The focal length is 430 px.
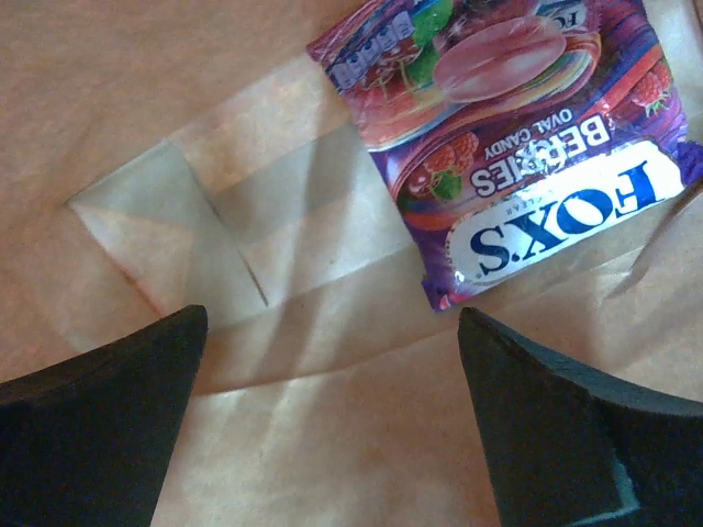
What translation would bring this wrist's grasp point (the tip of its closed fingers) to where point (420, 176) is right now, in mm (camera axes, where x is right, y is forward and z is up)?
(36, 27, 54)

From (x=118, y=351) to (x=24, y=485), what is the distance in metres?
0.035

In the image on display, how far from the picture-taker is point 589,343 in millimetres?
178

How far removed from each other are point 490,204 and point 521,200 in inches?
0.47

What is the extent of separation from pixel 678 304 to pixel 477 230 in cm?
8.5

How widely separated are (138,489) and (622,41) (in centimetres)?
20.7

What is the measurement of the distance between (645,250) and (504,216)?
0.064 meters

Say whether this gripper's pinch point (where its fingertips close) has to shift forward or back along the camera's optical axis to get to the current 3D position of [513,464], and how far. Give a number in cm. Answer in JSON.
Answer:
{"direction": "back", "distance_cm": 4.8}

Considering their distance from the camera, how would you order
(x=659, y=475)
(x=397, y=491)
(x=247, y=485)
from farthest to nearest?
(x=247, y=485)
(x=397, y=491)
(x=659, y=475)

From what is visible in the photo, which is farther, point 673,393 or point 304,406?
point 304,406

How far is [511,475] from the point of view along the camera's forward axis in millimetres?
103

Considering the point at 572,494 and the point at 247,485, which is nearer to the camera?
the point at 572,494

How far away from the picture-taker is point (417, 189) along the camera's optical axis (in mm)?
178

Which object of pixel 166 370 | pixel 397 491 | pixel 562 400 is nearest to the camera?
pixel 562 400

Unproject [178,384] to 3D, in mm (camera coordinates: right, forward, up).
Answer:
(-51, 126, -37)

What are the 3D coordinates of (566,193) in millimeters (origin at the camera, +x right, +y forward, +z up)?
(86, 168, 27)

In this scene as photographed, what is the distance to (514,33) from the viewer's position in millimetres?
151

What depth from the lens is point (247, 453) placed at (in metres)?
0.227

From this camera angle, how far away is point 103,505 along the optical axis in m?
0.089

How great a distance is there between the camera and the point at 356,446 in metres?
0.202

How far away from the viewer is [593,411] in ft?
0.225

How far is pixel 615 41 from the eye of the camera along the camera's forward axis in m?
0.152

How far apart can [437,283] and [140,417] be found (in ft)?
0.438

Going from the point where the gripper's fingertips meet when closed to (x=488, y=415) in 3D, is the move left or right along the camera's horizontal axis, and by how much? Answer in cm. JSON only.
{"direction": "right", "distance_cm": 4.6}

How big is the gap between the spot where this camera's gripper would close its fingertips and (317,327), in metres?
0.084

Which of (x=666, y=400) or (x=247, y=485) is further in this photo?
(x=247, y=485)

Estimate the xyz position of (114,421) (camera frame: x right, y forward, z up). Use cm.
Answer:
(-5.1, 9.2, -3.5)
